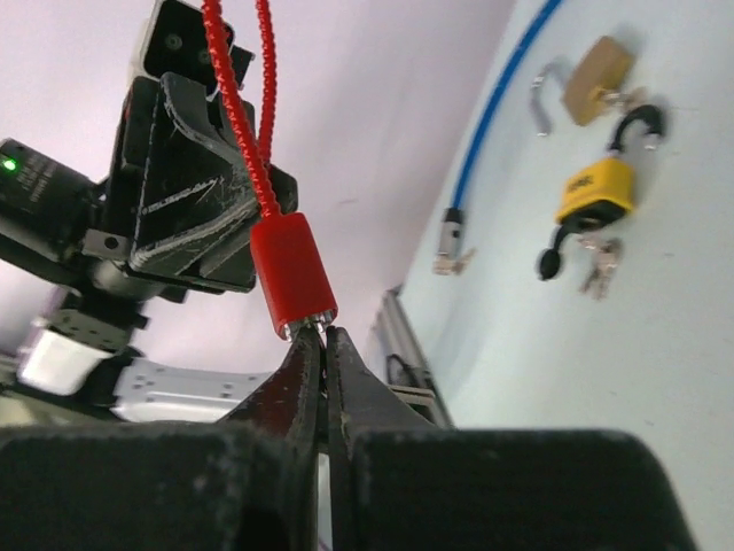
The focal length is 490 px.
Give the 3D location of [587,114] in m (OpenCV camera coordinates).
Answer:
(0.172, -0.126, 0.400)

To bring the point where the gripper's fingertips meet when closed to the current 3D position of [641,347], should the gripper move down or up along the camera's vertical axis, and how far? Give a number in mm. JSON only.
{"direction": "down", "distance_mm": 24}

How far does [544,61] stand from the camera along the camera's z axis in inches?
20.27

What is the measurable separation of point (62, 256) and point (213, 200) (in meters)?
0.150

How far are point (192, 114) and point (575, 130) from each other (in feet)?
1.071

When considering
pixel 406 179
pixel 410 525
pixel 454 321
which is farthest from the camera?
pixel 406 179

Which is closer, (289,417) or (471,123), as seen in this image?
(289,417)

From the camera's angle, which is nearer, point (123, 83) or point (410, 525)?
point (410, 525)

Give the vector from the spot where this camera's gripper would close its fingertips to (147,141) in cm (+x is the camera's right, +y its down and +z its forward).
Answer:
(-9.2, -8.1, 7.7)

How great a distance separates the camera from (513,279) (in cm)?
45.5

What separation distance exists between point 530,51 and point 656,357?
396 millimetres

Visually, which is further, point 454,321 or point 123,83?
point 123,83

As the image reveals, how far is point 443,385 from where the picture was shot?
53.4 cm

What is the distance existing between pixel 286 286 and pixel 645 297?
24.7 cm

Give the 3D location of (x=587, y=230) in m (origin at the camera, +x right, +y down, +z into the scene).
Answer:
(0.150, -0.031, 0.349)

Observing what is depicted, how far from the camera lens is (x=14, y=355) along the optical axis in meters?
0.777

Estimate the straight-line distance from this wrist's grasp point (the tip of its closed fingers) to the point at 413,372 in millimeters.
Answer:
456

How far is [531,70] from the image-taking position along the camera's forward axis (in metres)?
0.536

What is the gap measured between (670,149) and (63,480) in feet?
1.198

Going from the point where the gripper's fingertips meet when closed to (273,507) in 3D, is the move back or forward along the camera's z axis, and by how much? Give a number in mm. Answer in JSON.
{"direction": "back", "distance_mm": 113}

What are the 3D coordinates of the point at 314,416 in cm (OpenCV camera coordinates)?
(-0.9, 2.3, 8.2)

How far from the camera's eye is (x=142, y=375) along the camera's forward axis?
52.4 cm

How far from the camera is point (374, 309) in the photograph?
2.760 feet

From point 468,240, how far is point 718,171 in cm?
30.5

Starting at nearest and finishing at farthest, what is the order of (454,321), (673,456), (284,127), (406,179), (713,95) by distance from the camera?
(673,456), (713,95), (454,321), (284,127), (406,179)

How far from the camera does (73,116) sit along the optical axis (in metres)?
0.663

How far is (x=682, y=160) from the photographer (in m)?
0.307
